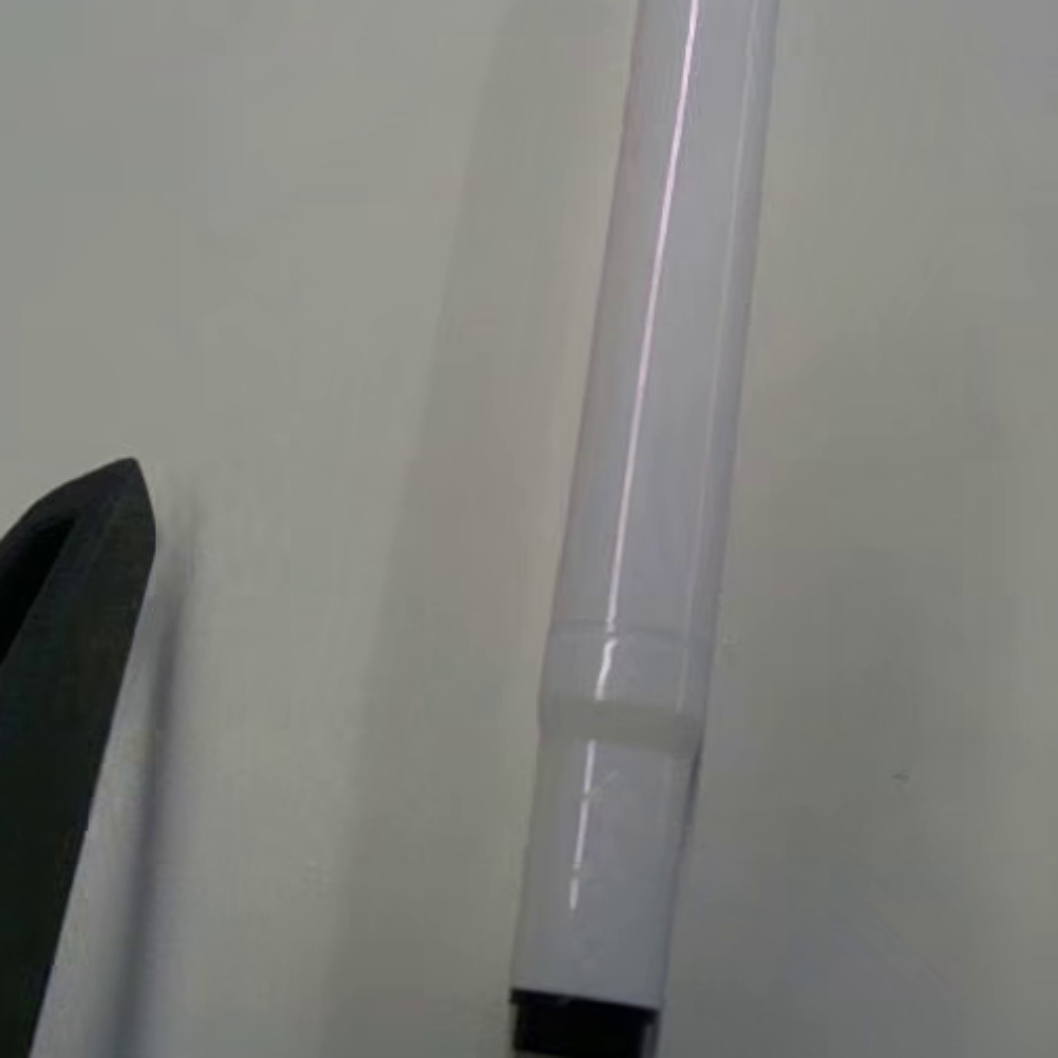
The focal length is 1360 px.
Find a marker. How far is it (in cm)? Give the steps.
Pixel: (655, 419)
Endpoints: (582, 414), (737, 431)
Apparent span = √((737 − 582)² + (431 − 414)²) = 156 px
Real span ≈ 1.6 cm
Depth = focal length × real span / apparent span = 1360 × 1.6 / 156 = 13.9 cm
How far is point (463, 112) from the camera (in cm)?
16.3
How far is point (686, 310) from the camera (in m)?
0.15
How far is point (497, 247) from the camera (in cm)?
15.7
